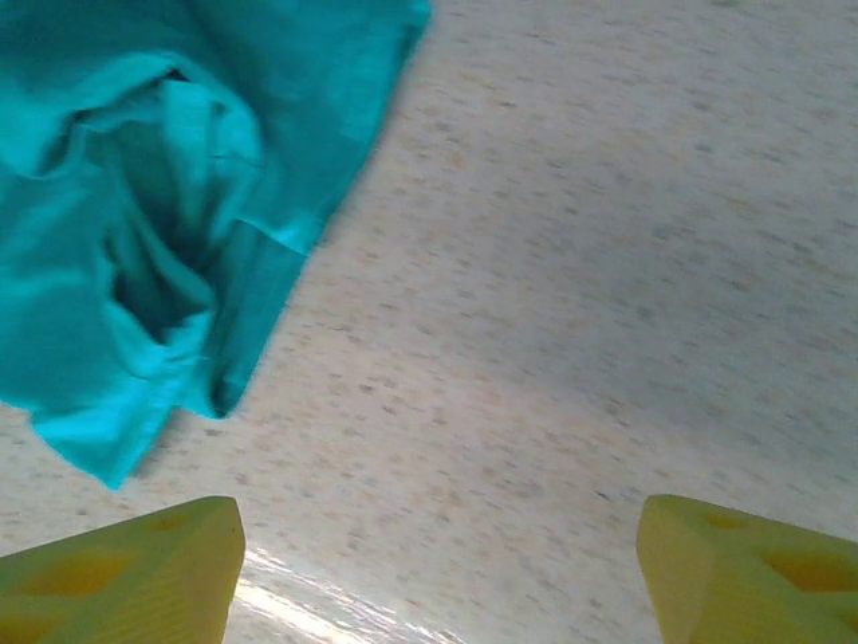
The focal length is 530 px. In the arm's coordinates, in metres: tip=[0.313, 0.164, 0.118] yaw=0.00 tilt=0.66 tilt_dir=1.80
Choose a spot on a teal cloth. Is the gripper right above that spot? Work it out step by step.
Teal cloth: at (185, 140)
Going straight down, the gripper lands at: (487, 469)
Gap right in the image ≈ -0.114 m
Gap up in the image ≈ 0.129 m
Image right, in the arm's axes = (cos(yaw), sin(yaw)) = (cos(0.00), sin(0.00)) = (1.000, 0.000)
Image up, in the arm's axes = (-sin(yaw), cos(yaw)) = (0.000, 1.000)
Move = gap right * image right + gap up * image up = -0.114 * (1.000, 0.000) + 0.129 * (0.000, 1.000) = (-0.114, 0.129) m
New position = tip + move = (0.313, 0.164) + (-0.114, 0.129) = (0.199, 0.293) m
Distance to move = sqrt((-0.114)^2 + 0.129^2) = 0.172 m
Lined up (within 0.02 m)? 0.172 >= 0.02, so no
